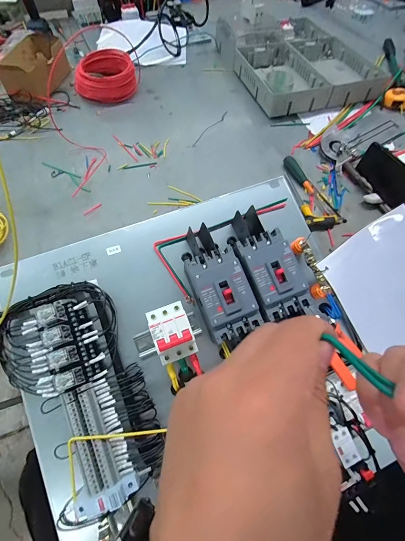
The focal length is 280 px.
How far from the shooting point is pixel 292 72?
2.847 ft

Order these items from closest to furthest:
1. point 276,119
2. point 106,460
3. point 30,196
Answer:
point 106,460, point 30,196, point 276,119

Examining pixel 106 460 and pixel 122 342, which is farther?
pixel 122 342

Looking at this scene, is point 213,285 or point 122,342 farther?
point 122,342

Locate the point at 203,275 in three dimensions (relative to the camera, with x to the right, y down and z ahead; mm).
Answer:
(1, 8, 404)

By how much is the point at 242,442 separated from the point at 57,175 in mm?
723

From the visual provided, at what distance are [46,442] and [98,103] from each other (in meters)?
0.84

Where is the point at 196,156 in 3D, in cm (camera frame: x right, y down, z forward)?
(-1.6, -28.4, 69.8)

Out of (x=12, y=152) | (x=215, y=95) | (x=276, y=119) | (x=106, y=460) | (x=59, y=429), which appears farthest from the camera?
(x=215, y=95)

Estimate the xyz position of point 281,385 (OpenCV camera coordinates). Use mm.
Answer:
(32, 47, 114)

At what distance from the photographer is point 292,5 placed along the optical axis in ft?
3.91

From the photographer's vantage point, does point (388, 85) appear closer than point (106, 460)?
No

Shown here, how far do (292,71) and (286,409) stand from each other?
1.04 metres

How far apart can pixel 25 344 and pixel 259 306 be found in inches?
13.40

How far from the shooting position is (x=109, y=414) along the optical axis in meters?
0.38

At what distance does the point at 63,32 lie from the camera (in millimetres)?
1076

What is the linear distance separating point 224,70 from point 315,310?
0.88 metres

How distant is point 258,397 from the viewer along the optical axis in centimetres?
11.1

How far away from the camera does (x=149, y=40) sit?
3.144 feet

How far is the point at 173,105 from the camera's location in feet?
2.69

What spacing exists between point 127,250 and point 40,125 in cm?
52.6

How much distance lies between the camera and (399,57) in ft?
3.41

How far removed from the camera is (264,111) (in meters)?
0.78
